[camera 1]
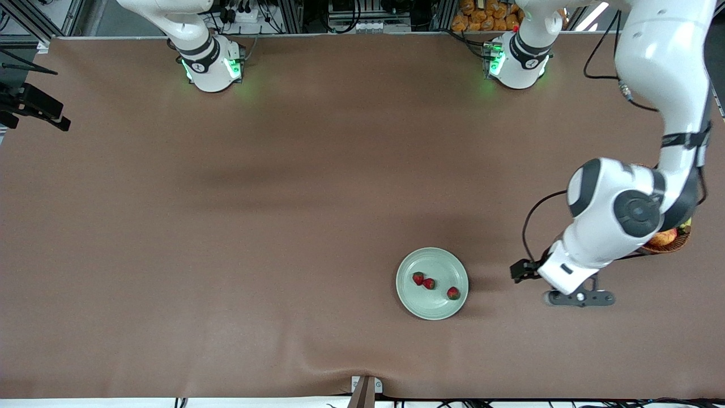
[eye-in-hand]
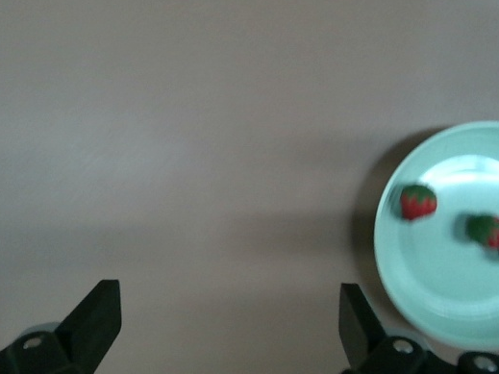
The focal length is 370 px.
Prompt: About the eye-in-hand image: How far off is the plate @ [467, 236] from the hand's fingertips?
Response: 0.277 m

